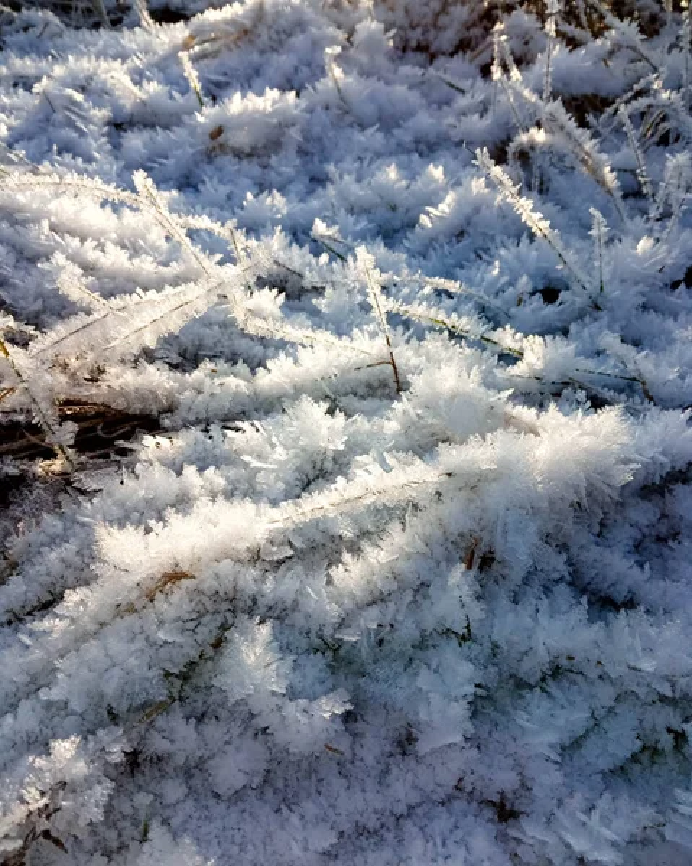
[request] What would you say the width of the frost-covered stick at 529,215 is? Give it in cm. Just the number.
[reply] 0.6
